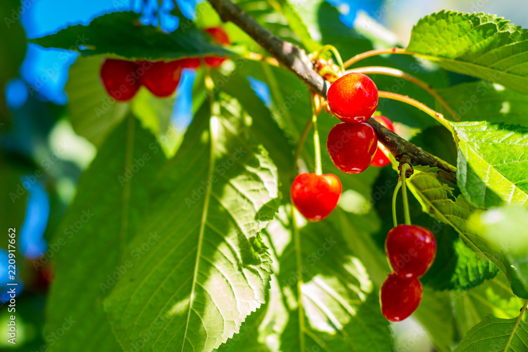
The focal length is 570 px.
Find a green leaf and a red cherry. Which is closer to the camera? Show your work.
Green leaf: pixel (131, 38), depth ≈ 25.8 cm
Red cherry: pixel (410, 250), depth ≈ 20.4 cm
Comparison: 20.4 < 25.8
Answer: red cherry
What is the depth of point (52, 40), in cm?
24.4
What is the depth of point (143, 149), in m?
0.350
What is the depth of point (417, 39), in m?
0.253
